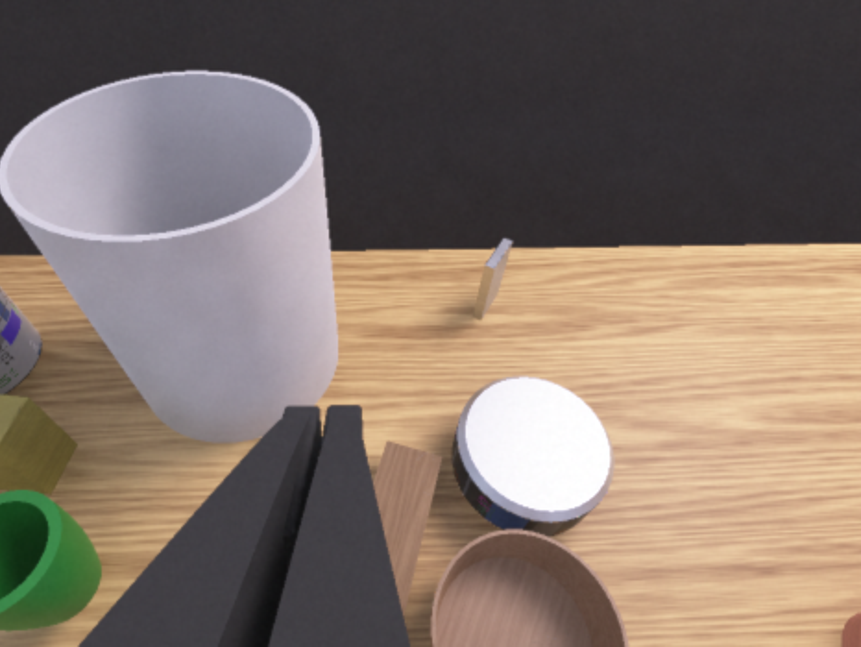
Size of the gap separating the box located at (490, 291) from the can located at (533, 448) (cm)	6.8
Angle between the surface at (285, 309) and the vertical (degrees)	0
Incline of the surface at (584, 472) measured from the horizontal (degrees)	0
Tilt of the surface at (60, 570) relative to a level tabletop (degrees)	89
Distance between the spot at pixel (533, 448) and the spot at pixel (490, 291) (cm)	12.0
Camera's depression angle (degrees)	51
